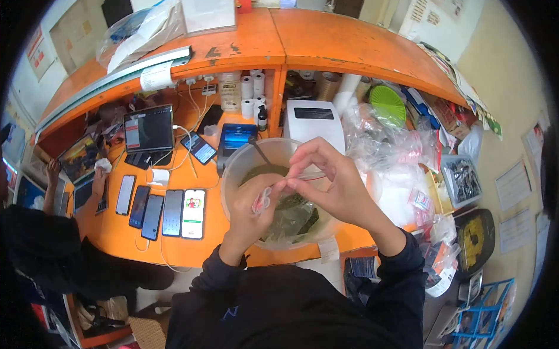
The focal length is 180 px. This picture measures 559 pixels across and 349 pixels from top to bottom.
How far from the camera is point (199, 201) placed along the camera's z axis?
0.558 meters

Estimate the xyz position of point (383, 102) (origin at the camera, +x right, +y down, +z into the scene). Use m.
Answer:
(0.525, -0.364, 0.764)

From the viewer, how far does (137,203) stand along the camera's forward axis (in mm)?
523

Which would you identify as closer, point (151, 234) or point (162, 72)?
point (162, 72)

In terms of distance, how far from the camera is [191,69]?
0.301 meters

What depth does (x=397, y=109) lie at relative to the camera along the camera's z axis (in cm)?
77.8

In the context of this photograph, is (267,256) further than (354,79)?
No

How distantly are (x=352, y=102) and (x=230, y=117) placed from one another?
516 mm

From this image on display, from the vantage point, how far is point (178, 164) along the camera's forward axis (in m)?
0.610

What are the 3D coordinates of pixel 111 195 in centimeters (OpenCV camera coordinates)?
(-70.4, 9.2, 51.9)

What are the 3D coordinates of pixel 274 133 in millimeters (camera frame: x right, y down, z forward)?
(-15, -136, 601)

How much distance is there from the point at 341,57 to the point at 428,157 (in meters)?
0.588

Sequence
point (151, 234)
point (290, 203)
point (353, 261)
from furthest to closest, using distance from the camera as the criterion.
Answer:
point (353, 261) > point (151, 234) > point (290, 203)

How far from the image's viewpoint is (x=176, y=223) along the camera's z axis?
520mm

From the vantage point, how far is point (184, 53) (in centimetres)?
28.2

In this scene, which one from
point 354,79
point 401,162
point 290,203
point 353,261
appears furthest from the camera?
point 353,261

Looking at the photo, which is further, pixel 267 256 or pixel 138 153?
pixel 138 153

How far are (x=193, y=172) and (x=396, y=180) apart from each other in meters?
0.753

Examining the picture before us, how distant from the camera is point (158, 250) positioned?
47.4 centimetres

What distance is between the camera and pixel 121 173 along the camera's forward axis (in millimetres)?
566

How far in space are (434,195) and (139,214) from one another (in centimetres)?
118.0

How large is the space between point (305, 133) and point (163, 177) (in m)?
0.521

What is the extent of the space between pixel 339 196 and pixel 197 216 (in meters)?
0.486
